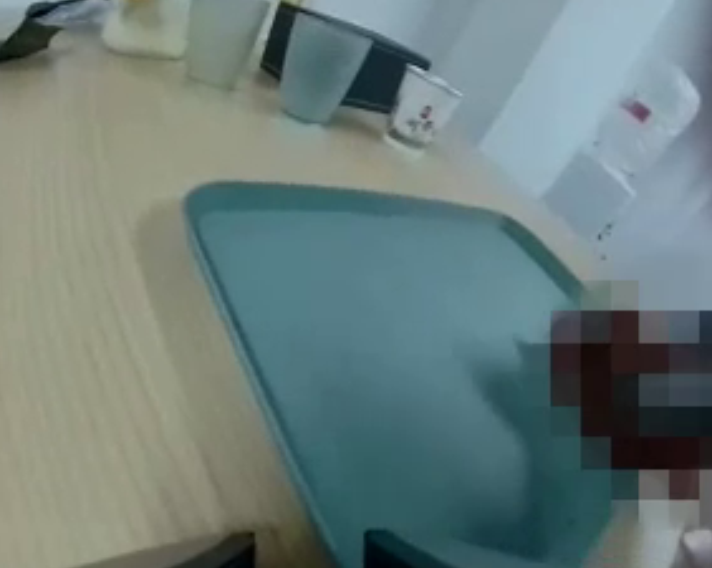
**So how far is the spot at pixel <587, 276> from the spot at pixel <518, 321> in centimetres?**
Close to 27.3 cm.

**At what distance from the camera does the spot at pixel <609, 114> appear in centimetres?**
The depth is 144.7 cm.

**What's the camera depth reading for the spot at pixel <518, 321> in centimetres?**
Roughly 23.0 cm.

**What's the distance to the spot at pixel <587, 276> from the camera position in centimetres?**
Maybe 43.5 cm.

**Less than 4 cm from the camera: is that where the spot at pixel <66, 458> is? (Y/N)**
N.

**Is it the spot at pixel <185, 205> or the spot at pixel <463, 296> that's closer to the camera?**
The spot at pixel <185, 205>, by the look of it.

